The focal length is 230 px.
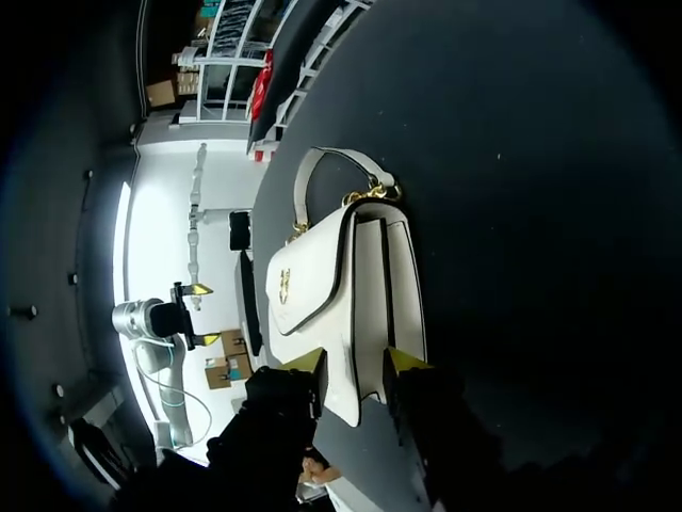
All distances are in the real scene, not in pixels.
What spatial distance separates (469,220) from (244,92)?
415.5 centimetres

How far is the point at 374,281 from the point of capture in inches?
5.18

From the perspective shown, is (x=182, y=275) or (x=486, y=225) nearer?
(x=486, y=225)

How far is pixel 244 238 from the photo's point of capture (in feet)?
5.42

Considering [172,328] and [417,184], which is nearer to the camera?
[417,184]

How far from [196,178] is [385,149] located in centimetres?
247.9

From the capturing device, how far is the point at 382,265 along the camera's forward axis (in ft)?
0.44

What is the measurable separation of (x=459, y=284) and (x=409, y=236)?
0.04 metres

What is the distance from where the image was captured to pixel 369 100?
6.63 inches

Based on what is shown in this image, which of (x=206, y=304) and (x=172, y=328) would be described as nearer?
(x=172, y=328)

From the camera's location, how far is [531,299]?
3.13 inches

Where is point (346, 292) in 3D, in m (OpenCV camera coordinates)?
(-0.004, 0.015, 0.122)

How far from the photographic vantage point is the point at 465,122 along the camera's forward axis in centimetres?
9.9

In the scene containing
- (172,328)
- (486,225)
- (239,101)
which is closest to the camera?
(486,225)

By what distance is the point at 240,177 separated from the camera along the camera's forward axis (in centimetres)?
293.8

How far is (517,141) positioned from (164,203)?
3442 millimetres

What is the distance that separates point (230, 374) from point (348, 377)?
2674 mm

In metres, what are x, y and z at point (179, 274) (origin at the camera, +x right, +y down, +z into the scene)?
(-2.155, 0.125, 2.182)

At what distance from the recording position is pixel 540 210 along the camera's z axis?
73 mm

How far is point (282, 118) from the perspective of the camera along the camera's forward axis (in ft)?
9.60

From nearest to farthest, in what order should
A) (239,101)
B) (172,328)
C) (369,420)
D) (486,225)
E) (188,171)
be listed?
(486,225), (369,420), (172,328), (188,171), (239,101)

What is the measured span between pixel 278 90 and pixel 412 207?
955 mm

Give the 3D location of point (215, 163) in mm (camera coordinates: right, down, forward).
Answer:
(-2101, -1538, 2719)
